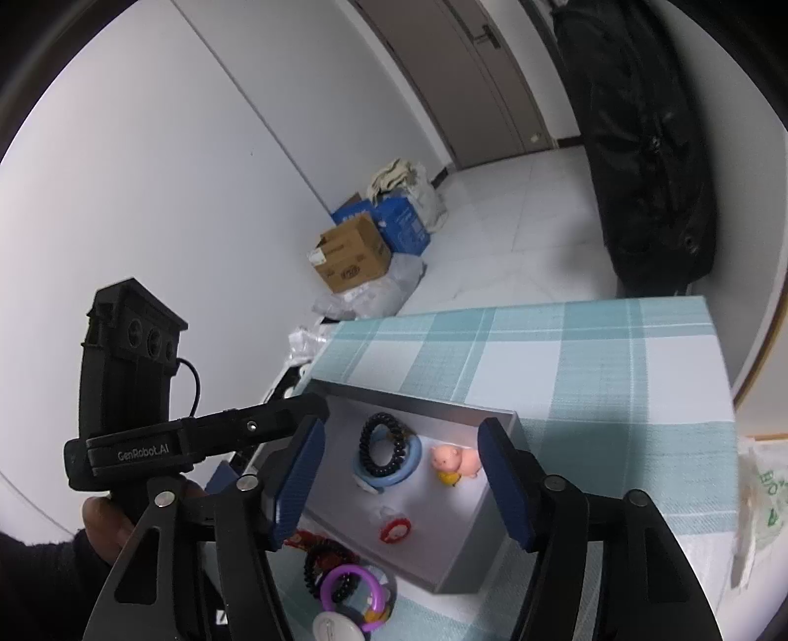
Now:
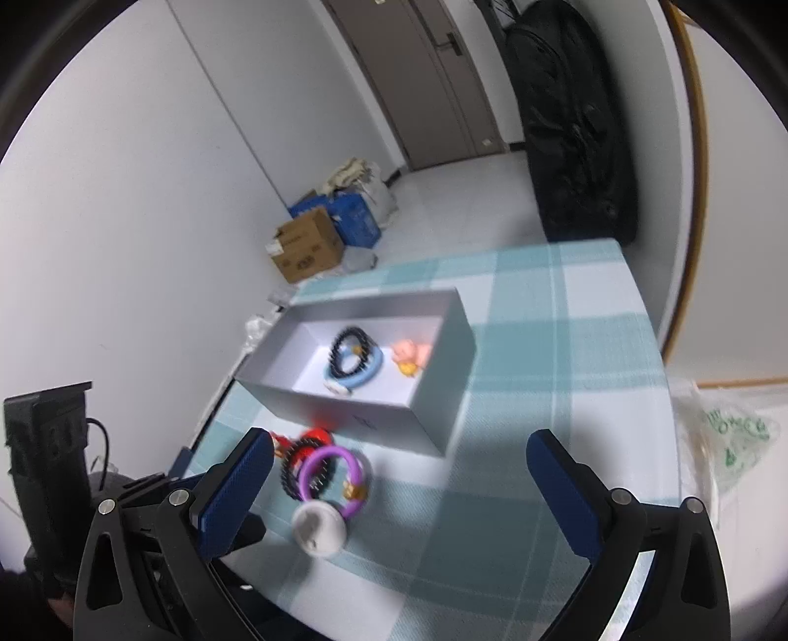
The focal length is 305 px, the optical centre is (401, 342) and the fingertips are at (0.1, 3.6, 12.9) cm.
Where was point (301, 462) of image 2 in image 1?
[323, 573]
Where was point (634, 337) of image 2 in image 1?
[718, 459]
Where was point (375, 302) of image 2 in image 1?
[410, 399]
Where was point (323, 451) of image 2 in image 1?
[346, 568]
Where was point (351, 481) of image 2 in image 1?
[373, 607]
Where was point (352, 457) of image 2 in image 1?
[375, 583]
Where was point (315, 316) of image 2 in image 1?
[343, 393]
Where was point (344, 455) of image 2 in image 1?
[367, 579]
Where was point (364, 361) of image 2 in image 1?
[399, 454]
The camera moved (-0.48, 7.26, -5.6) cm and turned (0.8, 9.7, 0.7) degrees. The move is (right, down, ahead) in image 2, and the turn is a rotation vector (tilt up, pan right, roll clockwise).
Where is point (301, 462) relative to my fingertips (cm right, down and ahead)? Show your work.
In image 1: (323, 573)
Lens distortion: too large to triangulate
Estimated depth ≈ 21.0 cm
Right of the camera ≈ -7.6 cm
Down from the camera ≈ 9.1 cm
From the fingertips = (right, down, depth) - fingertips = (-7.6, 9.1, 21.0) - (0.1, 3.6, 12.9) = (-7.7, 5.5, 8.1) cm
Between the fingers? no
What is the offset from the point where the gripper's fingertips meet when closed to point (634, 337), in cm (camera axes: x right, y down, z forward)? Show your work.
In image 1: (718, 459)
Lens distortion: too large to triangulate
Estimated depth ≈ 18.1 cm
Right of the camera ≈ 17.7 cm
Down from the camera ≈ -0.4 cm
From the fingertips = (right, down, depth) - fingertips = (17.7, -0.4, 18.1) - (0.1, 3.6, 12.9) = (17.6, -4.0, 5.2) cm
Between the fingers? no
